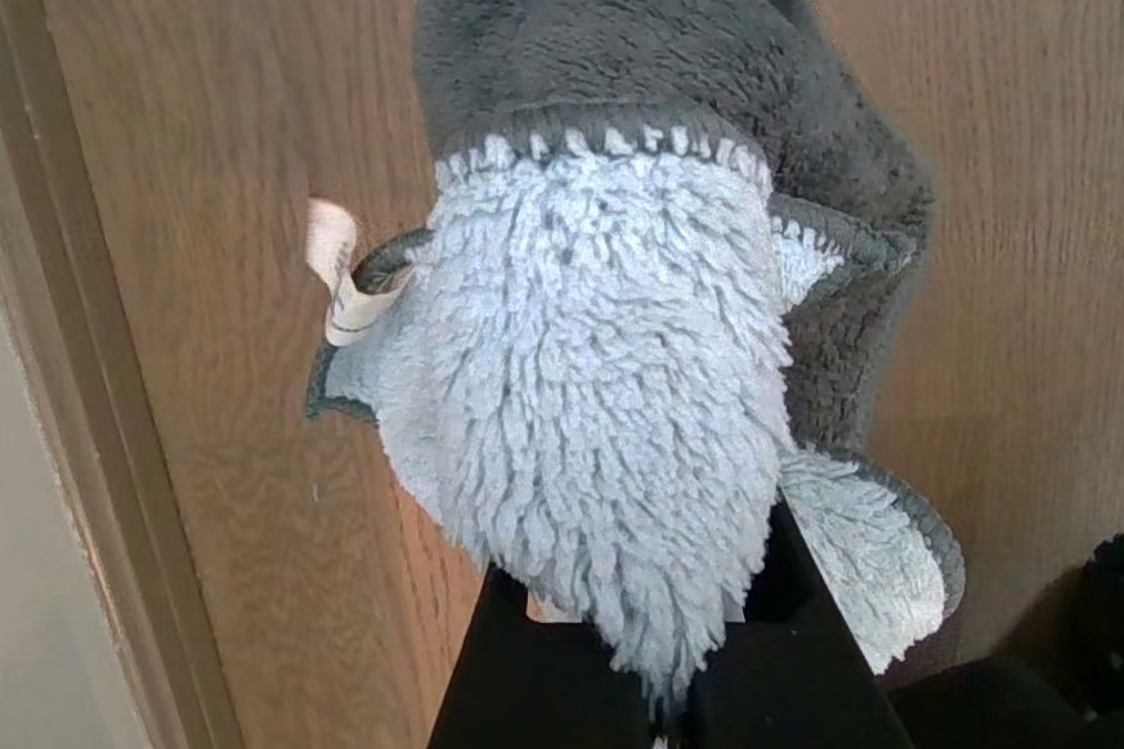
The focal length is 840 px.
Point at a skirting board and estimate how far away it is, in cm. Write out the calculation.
Pixel: (77, 448)
Endpoints: (32, 396), (138, 361)
Span in pixels = √((138 - 32)² + (396 - 361)²) = 112 px
Physical span ≈ 5.8 cm
Distance = focal length × physical span / span in pixels = 840 × 5.8 / 112 = 43.5 cm
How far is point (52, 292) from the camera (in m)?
0.411
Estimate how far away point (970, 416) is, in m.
0.488
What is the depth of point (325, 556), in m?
0.529
